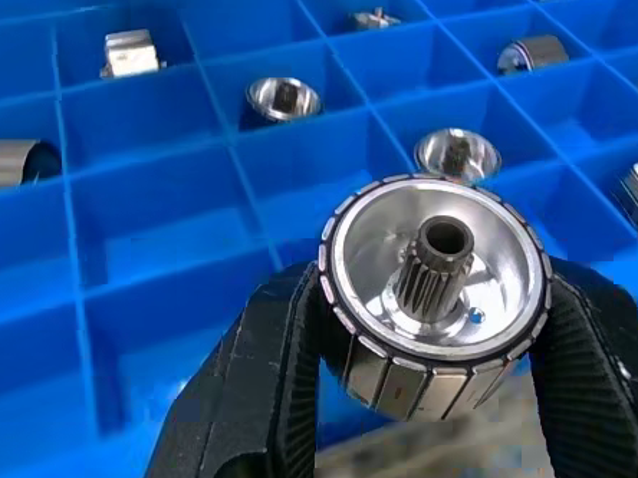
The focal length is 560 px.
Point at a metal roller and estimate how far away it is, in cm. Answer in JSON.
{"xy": [436, 272], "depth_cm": 8.1}
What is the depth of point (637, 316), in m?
0.08
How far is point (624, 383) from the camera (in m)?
0.06
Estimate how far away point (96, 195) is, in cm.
18.5
